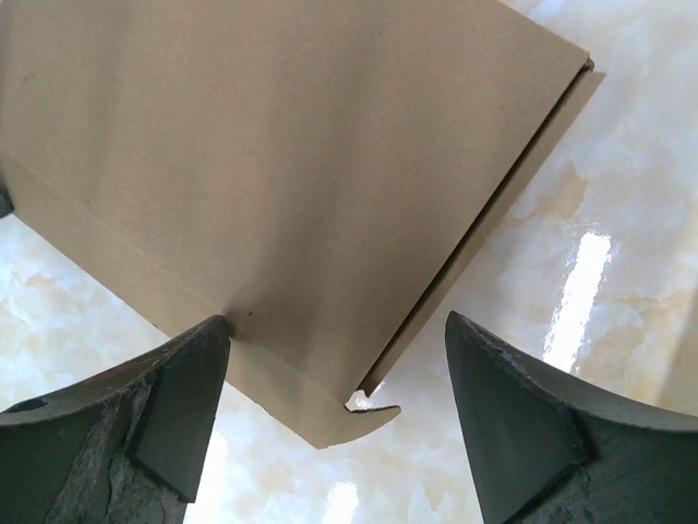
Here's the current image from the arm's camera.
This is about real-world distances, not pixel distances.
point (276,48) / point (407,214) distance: 6.9 centimeters
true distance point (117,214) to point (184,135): 4.0 centimeters
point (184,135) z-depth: 14.6 centimeters
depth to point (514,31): 11.9 centimeters
